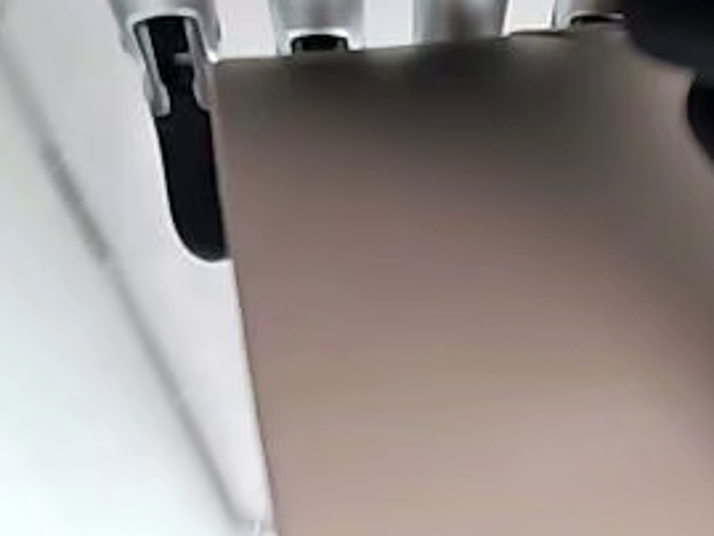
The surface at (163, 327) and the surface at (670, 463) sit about 31.3in from each other.
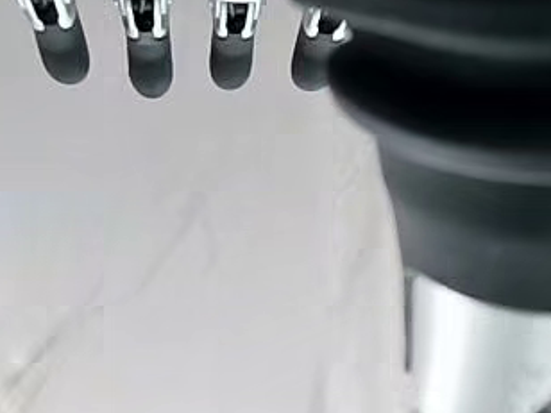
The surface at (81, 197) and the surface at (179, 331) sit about 10.1in from each other.
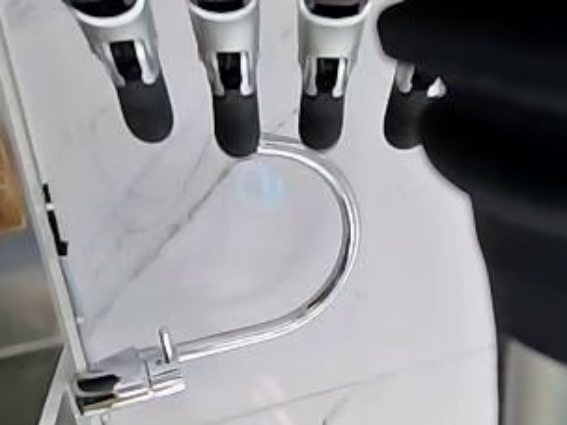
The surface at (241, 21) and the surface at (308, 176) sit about 22.8in from each other.
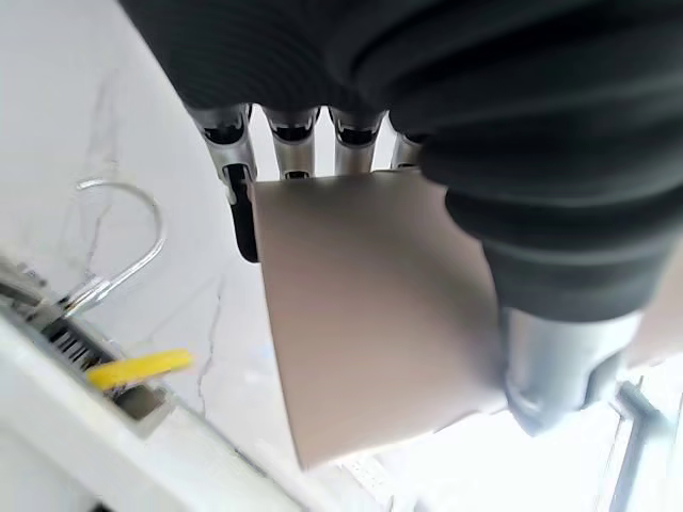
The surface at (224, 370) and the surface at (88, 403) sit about 21.2in from each other.
